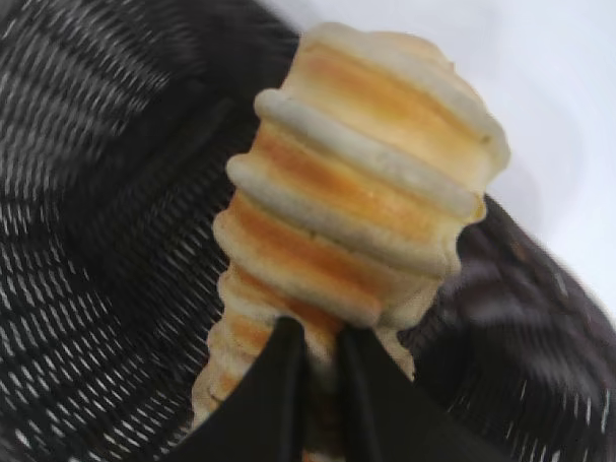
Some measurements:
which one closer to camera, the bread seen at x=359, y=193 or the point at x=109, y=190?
The bread seen at x=359, y=193 sits closer.
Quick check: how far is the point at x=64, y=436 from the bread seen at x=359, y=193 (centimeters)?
~20.4 centimeters
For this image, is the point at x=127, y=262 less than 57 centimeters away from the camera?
Yes
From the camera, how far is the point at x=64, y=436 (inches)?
Its depth is about 9.3 inches.
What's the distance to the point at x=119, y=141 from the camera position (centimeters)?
Its depth is about 25.0 centimeters.
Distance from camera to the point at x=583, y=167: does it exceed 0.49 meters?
No
